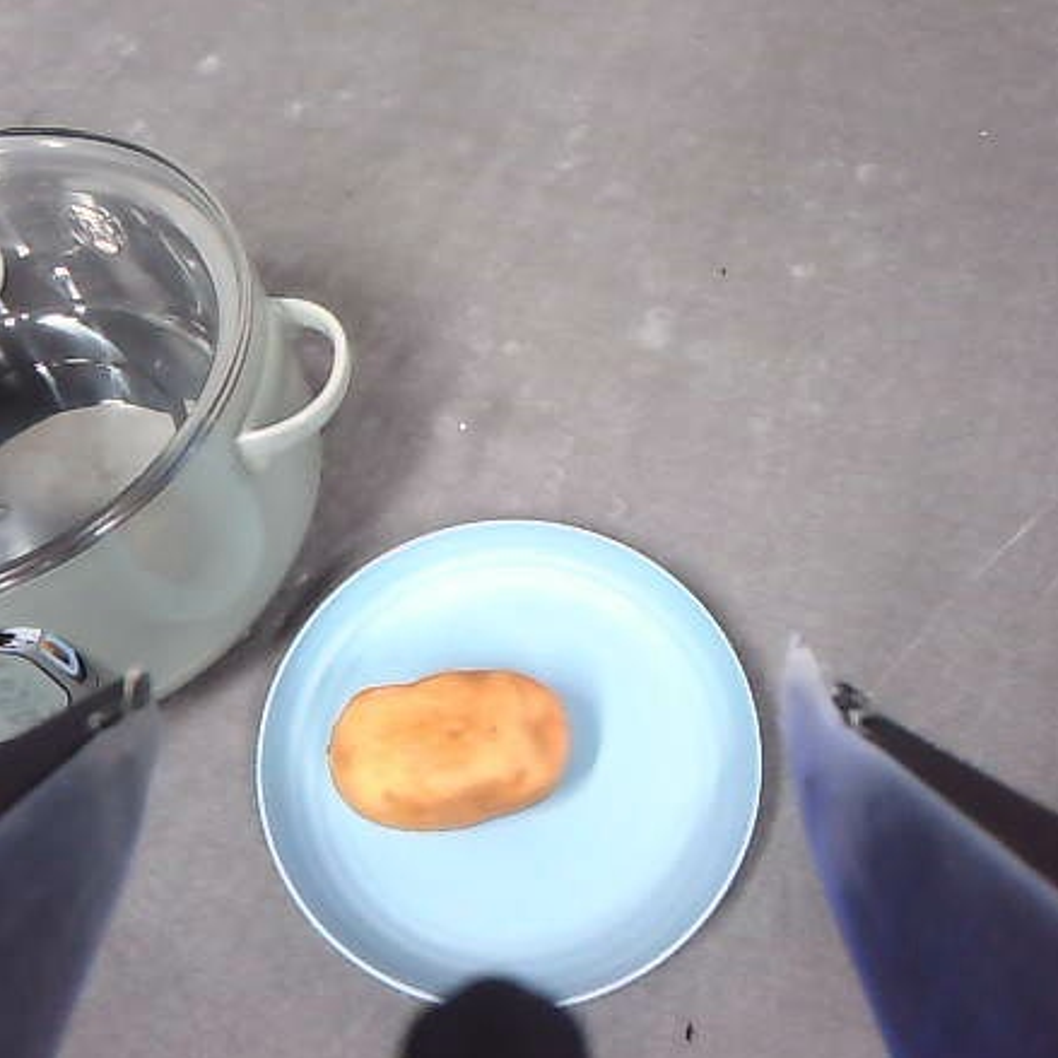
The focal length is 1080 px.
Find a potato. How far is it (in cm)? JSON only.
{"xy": [451, 748], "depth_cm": 39.9}
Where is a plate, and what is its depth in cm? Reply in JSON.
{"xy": [651, 666], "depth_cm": 46.2}
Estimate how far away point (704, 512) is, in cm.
50.7
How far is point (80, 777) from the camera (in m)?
0.10
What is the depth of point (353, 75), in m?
0.70
